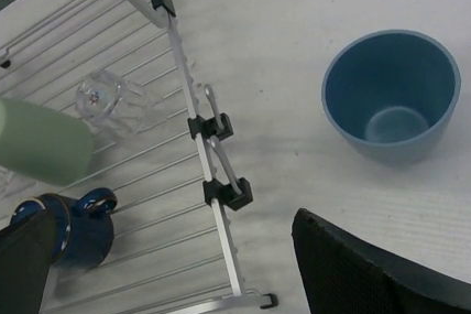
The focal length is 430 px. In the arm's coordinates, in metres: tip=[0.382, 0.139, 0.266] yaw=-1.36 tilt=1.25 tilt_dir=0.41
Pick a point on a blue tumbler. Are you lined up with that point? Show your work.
Blue tumbler: at (392, 93)
Going straight down, the gripper lands at: (328, 265)
Error right in the image ≈ 0.068 m
Error up in the image ≈ 0.128 m
Image right, in the arm's axes = (cos(yaw), sin(yaw)) = (cos(-1.36), sin(-1.36)) = (0.209, -0.978)
Image up, in the arm's axes = (-sin(yaw), cos(yaw)) = (0.978, 0.209)
Move = error right · image right + error up · image up = 0.068 · (0.209, -0.978) + 0.128 · (0.978, 0.209) = (0.139, -0.040) m
Goal = tip + move = (0.382, 0.139) + (0.139, -0.040) = (0.521, 0.099) m
Distance to move = √(0.139² + (-0.040)²) = 0.145 m
Lined up (within 0.02 m)? 0.145 ≥ 0.02, so no
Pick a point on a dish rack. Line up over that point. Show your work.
Dish rack: at (178, 53)
Going straight down, the gripper lands at: (328, 265)
Error right in the image ≈ -0.097 m
Error up in the image ≈ 0.186 m
Image right, in the arm's axes = (cos(yaw), sin(yaw)) = (cos(-1.36), sin(-1.36)) = (0.209, -0.978)
Image up, in the arm's axes = (-sin(yaw), cos(yaw)) = (0.978, 0.209)
Move = error right · image right + error up · image up = -0.097 · (0.209, -0.978) + 0.186 · (0.978, 0.209) = (0.162, 0.134) m
Goal = tip + move = (0.382, 0.139) + (0.162, 0.134) = (0.544, 0.273) m
Distance to move = √(0.162² + 0.134²) = 0.210 m
Lined up already (within 0.02 m)? 0.210 ≥ 0.02, so no
